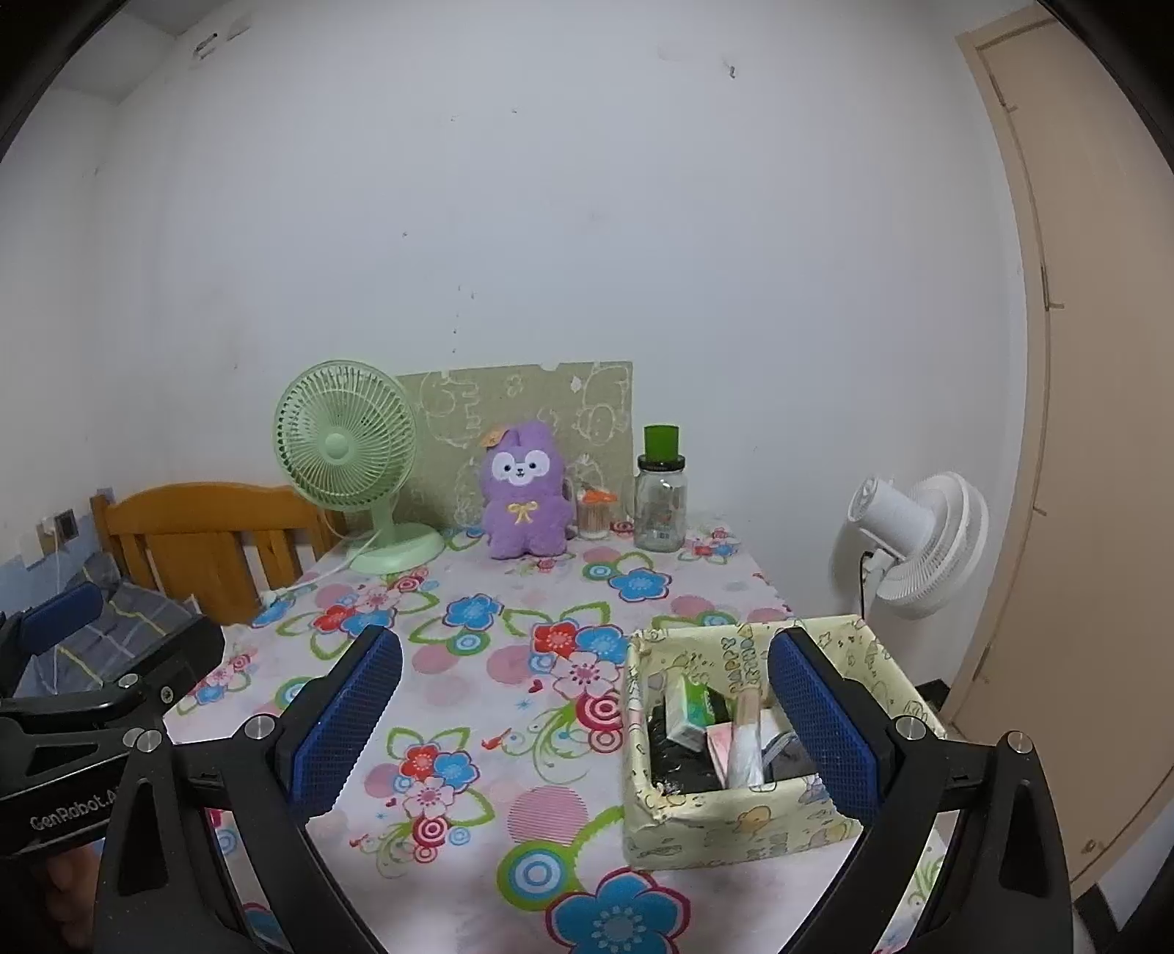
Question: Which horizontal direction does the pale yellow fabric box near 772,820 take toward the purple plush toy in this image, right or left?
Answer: Left.

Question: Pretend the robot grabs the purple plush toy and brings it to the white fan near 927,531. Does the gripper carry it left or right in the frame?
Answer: Right.

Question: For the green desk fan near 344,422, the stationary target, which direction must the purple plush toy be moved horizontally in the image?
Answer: Left.

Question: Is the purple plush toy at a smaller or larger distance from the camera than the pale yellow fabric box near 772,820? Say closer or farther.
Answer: Farther.

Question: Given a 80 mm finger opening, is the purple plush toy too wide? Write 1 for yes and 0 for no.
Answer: 1

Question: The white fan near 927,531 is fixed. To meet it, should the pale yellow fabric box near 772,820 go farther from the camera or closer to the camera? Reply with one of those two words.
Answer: Farther.

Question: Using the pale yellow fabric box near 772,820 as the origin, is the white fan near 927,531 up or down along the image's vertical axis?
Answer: Up.

